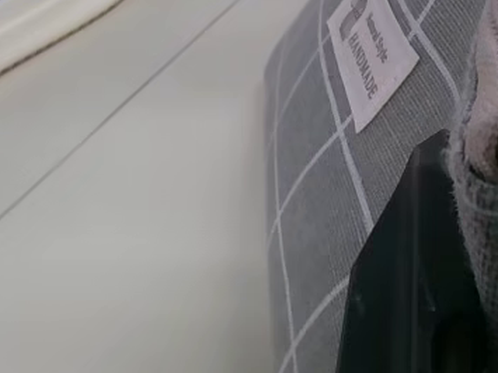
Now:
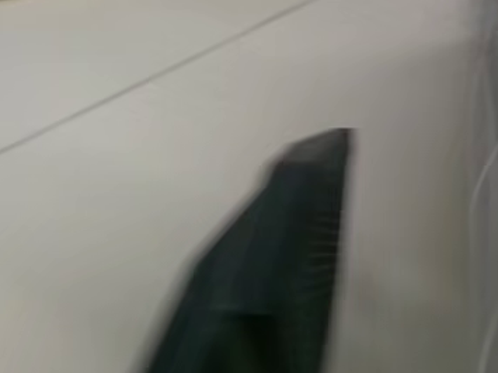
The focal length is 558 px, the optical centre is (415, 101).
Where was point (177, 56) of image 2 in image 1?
[28, 186]
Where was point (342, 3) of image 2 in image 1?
[194, 65]
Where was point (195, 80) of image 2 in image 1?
[51, 207]
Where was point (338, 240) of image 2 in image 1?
on the gripper
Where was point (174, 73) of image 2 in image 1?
[27, 207]
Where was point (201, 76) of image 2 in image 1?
[57, 200]
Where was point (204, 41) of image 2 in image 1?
[54, 158]
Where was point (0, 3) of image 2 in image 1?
out of view
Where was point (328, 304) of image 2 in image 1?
on the gripper
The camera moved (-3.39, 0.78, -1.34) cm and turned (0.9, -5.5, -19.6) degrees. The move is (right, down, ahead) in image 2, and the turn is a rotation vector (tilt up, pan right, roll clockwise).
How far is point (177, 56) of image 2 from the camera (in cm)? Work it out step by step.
In image 1: (28, 186)
Lens distortion: too large to triangulate
Depth ≈ 27.4 cm
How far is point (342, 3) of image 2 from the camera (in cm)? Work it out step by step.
In image 1: (194, 65)
Lens distortion: small
Corrected for the turn = (194, 65) rotated by (-0.9, 5.5, 19.6) degrees = (276, 14)
Parallax in x = 276 - 342 = -66 px
Pixels from centre = 276 - 415 = -139 px
Depth = (focal length × move right - pixels from centre × move ahead) / parallax = (558 × (-3.39) - (-139) × (-1.34)) / (-66) = (-1891.62 - 186.26) / (-66) = -2077.88 / (-66) = 31.5 cm
